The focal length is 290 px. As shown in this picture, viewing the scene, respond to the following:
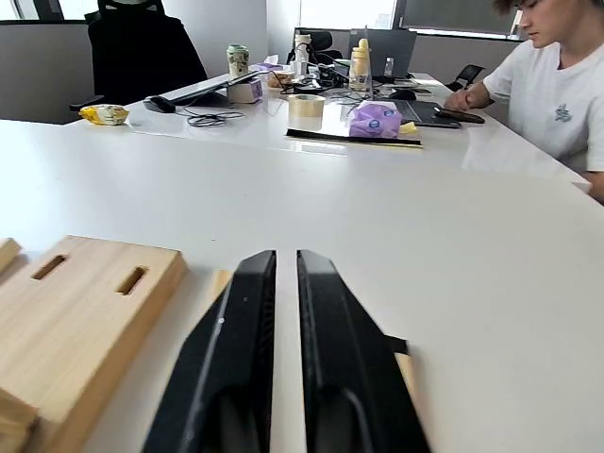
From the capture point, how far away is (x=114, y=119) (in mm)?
700

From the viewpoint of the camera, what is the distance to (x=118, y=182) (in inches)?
18.38

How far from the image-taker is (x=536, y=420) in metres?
0.20

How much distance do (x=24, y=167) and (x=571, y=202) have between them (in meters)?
0.92

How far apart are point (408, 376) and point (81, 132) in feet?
2.67

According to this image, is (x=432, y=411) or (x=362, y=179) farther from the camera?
(x=362, y=179)

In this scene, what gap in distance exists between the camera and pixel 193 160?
1.811 feet

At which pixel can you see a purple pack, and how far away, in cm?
[376,121], 66.6 cm

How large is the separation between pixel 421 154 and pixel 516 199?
0.22 metres

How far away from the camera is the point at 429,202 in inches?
17.44

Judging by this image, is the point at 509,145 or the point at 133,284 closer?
the point at 133,284

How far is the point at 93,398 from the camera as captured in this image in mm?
184

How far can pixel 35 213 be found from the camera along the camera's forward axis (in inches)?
15.12

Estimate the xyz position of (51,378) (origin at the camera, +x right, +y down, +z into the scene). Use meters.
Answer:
(-0.157, 0.087, 0.182)

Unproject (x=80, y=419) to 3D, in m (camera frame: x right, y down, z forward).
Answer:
(-0.132, 0.108, 0.174)

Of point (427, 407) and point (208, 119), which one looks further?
point (208, 119)

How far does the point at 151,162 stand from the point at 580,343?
638 millimetres

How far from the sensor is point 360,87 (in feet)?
3.94
